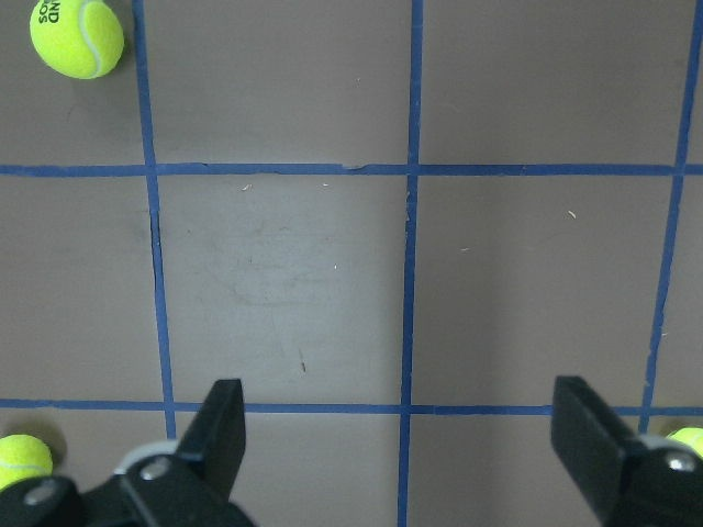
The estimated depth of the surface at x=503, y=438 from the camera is 20.9 inches.
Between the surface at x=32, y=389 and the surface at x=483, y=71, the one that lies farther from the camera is the surface at x=32, y=389.
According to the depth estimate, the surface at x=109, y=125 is 18.3 inches from the camera.
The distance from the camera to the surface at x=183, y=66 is 17.9 inches.
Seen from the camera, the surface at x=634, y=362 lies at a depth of 20.1 inches.
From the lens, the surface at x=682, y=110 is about 18.0 inches away.
